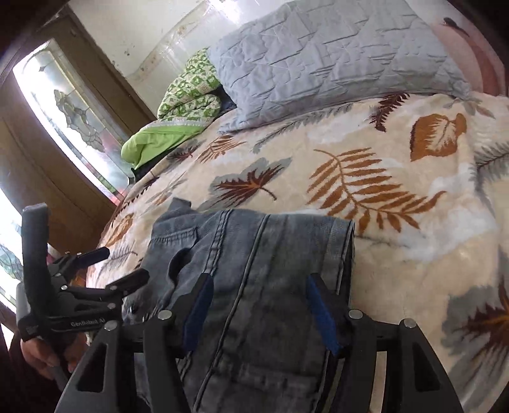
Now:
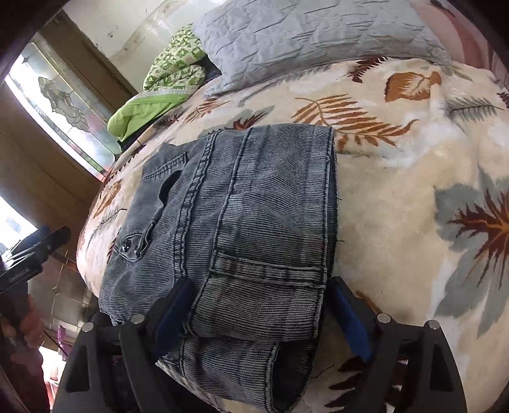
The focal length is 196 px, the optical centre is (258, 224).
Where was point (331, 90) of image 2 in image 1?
[352, 141]
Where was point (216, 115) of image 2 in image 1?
[230, 160]
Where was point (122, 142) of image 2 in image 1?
[135, 170]
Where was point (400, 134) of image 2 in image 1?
[425, 210]
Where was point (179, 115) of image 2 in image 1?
[193, 150]
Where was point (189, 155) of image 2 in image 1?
[200, 232]
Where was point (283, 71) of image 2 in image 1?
[301, 109]
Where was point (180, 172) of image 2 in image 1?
[190, 251]
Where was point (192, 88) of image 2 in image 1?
[207, 120]
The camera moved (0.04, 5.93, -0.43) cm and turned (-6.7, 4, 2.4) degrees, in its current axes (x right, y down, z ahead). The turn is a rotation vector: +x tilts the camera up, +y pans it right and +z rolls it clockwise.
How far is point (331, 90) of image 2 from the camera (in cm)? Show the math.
Match in image 1: (352, 141)
Lens distortion: too large to triangulate
Depth by eye ≈ 24.4 cm
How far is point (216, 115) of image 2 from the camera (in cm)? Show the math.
Match in image 1: (230, 160)
Lens distortion: too large to triangulate
Depth by eye ≈ 36.5 cm
